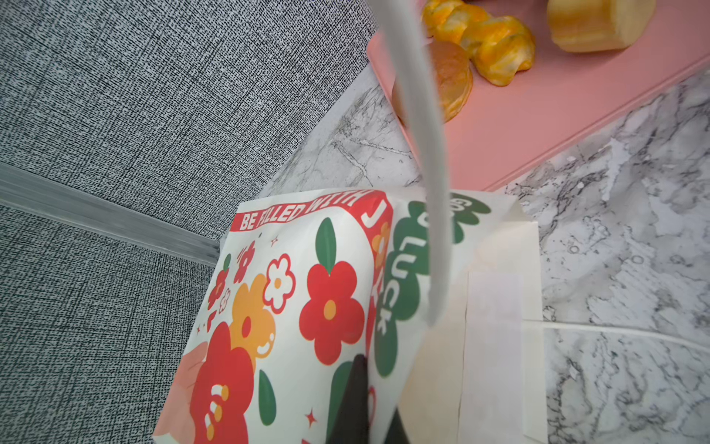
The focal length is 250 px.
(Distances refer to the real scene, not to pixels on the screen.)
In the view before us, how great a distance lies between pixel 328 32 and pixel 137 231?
19.97 inches

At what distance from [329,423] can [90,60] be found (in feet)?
1.76

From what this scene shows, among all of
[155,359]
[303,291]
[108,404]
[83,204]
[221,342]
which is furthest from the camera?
[83,204]

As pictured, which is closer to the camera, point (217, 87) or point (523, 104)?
point (523, 104)

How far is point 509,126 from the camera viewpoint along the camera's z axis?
233 millimetres

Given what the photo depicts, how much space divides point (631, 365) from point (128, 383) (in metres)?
0.55

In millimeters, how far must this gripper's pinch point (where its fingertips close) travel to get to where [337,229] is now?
63

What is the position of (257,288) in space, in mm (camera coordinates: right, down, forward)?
(-65, 33, 147)

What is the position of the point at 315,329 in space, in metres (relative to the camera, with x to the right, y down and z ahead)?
(-0.025, 0.045, 0.120)

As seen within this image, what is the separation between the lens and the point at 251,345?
0.445 ft

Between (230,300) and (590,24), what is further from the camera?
(590,24)

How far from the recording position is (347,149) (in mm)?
384

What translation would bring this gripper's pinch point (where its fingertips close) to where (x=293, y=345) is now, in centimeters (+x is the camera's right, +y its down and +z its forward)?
(-3.6, 0.3, 2.8)

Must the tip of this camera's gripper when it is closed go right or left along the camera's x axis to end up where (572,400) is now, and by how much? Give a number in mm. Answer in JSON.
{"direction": "right", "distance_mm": 125}

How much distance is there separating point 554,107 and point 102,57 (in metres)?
0.57

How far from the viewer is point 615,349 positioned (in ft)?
0.48

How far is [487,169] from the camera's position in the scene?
230 millimetres

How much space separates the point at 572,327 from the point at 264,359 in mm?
190

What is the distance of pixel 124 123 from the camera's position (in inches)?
15.89

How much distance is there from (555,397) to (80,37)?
631 millimetres

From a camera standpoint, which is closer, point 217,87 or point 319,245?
point 319,245

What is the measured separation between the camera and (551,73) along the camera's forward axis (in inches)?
8.94

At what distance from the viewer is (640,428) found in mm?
131

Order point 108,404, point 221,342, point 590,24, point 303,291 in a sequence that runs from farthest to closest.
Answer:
point 108,404, point 590,24, point 221,342, point 303,291

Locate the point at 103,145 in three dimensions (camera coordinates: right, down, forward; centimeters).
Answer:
(-43.4, -12.9, 40.9)

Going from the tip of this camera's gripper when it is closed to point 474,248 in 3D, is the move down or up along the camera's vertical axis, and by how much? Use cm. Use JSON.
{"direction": "up", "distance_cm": 4.5}

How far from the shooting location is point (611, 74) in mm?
200
